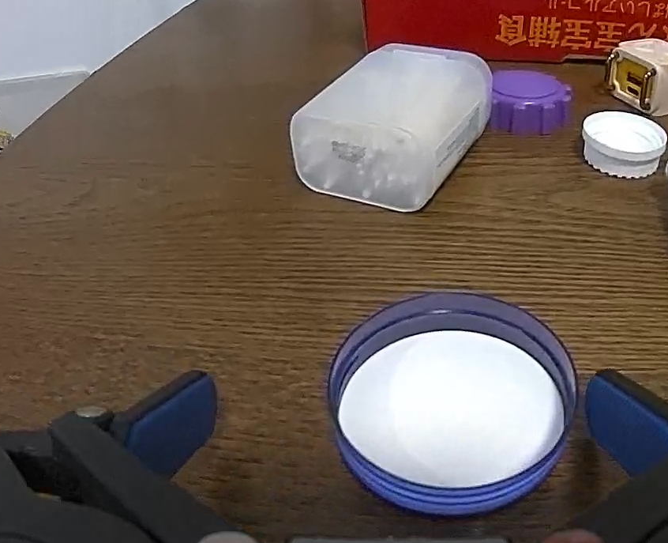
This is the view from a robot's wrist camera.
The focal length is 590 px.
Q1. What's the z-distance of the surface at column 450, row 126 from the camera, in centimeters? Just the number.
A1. 23.7

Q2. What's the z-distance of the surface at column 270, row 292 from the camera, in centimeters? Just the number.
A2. 21.8

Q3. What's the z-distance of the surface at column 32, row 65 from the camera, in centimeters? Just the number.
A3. 95.6

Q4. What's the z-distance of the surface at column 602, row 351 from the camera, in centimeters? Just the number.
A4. 17.7

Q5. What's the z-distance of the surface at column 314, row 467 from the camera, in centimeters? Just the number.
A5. 16.0

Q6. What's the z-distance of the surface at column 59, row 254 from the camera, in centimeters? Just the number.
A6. 25.3

